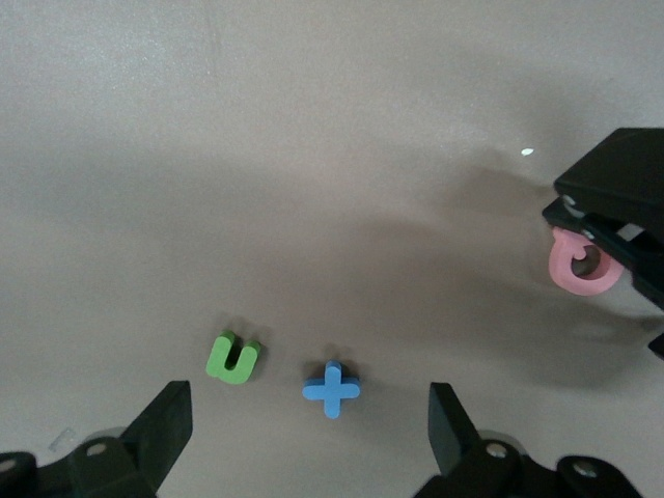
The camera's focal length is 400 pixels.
> I'm wondering how far the spot at pixel 121,111 is from the blue cross-shaped letter @ 332,388.
17.2 cm
> what's the real distance the spot at pixel 371,132 to the spot at pixel 596,188
9.6 cm
> What is the depth separation between the spot at pixel 647,181 and the blue cross-shaped letter @ 332,388, the farther of the two?
8.8 cm
> How far back from the lens is the spot at pixel 121,111?
19.1 cm
> Kindly provide the distance between the spot at pixel 470,398 and the spot at pixel 647,181.
14.0 cm
> Find the depth of the spot at pixel 319,83.
18.5 cm
